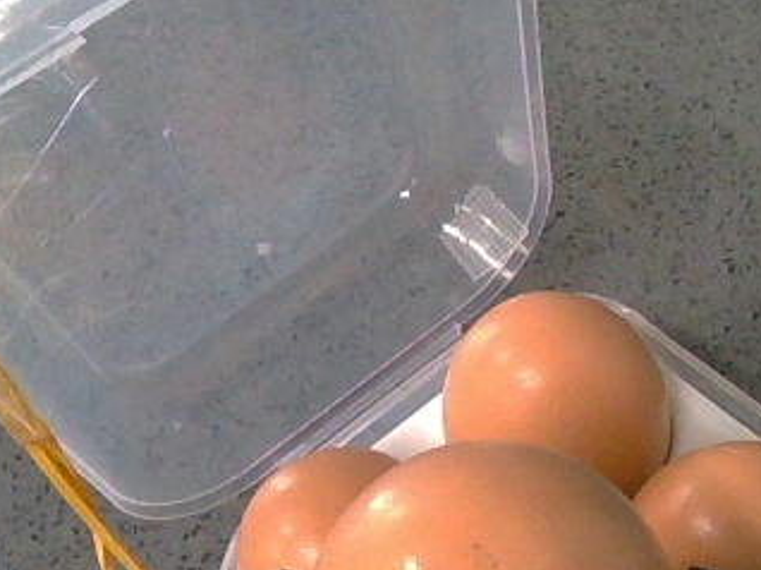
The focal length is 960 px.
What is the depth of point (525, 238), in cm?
25.4
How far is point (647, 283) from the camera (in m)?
0.237
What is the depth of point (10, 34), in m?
0.110
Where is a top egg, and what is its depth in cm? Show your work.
Location: (553, 374)
Edges: (454, 349), (669, 415)
Apparent span = √((669 - 454)² + (415 - 349)²) = 225 px
Physical span ≈ 3.7 cm
Distance = focal length × physical span / apparent span = 960 × 3.7 / 225 = 15.8 cm
